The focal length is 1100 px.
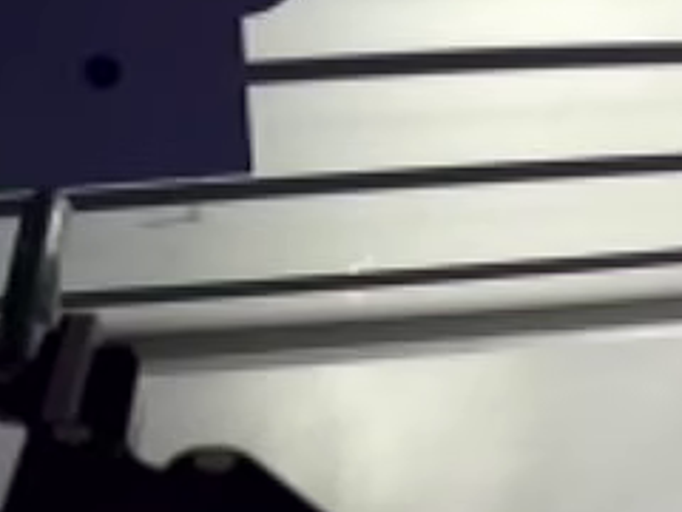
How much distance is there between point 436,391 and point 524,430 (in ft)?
0.18

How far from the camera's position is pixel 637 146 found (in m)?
0.40

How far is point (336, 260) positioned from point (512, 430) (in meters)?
0.13

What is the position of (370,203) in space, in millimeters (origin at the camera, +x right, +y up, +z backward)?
(11, 19, -406)

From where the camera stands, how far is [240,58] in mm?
273

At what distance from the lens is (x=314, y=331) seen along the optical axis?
0.45m

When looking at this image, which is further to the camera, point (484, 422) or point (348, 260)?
point (484, 422)

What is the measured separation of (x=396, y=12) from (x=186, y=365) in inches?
6.88

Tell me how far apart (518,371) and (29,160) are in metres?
0.25

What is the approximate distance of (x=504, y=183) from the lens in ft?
1.33

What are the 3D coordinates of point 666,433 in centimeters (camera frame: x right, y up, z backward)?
(15.8, -8.5, -50.7)

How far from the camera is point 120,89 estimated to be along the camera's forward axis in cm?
27.6

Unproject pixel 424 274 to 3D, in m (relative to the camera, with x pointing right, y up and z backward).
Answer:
(0.034, -0.007, -0.440)

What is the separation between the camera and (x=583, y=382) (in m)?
0.47

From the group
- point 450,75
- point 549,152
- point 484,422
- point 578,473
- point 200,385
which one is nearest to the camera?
point 450,75

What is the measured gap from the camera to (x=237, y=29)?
0.879ft

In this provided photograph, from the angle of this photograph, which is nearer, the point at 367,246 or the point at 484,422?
the point at 367,246

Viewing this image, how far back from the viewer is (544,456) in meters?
0.51

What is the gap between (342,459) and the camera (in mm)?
495

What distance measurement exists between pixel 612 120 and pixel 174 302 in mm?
185

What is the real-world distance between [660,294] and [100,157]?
267 mm

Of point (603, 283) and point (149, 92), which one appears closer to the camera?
point (149, 92)

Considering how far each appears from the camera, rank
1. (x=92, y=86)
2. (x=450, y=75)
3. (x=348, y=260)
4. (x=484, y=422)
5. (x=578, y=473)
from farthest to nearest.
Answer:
(x=578, y=473) > (x=484, y=422) > (x=348, y=260) > (x=450, y=75) > (x=92, y=86)
